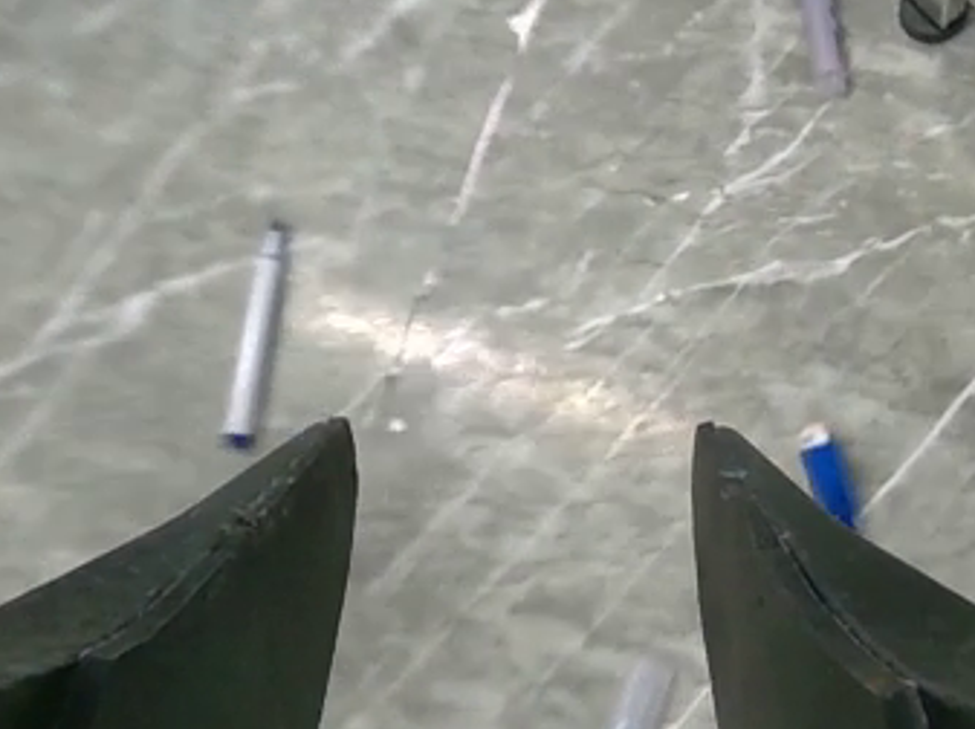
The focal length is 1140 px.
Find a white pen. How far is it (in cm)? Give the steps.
Pixel: (267, 273)
Edges: (236, 445), (280, 224)
Apparent size = sqrt((280 - 236)**2 + (445 - 224)**2) = 225 px
Actual size ~ 8.5 cm
Distance from the camera = focal length * actual size / apparent size = 1140 * 8.5 / 225 = 43.1 cm
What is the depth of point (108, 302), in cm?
44.8
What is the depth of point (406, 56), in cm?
44.5
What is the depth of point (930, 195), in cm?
38.6
